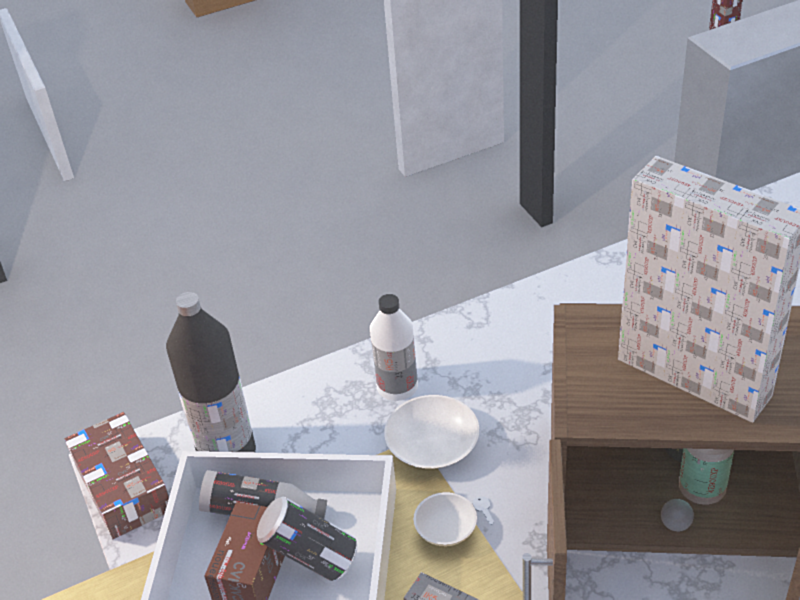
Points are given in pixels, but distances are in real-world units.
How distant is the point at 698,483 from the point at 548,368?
1.102 feet

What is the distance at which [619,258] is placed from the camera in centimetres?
204.6

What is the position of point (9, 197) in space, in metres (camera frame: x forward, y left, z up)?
(3.822, 1.245, 0.327)

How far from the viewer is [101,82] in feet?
14.053

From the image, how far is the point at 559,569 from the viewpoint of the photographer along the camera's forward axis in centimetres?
136.5

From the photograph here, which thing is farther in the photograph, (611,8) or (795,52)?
(611,8)

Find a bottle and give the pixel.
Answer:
[250,492]

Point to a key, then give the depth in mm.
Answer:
(483, 507), 1682 mm

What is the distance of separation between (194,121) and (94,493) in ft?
8.386

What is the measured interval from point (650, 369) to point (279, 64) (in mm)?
3011

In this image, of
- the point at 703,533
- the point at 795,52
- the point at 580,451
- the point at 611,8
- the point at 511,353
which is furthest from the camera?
the point at 611,8

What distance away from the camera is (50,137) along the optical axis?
3.742 metres

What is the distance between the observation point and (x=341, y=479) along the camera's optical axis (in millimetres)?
1700

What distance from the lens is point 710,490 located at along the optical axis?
1623 millimetres

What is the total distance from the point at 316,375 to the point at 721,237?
0.777 m

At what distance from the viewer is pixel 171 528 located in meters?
1.622

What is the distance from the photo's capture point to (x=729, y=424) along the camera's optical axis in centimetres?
146.3

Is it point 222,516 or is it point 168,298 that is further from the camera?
point 168,298

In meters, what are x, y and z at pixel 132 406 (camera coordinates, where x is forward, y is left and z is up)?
(3.123, 0.697, -0.277)
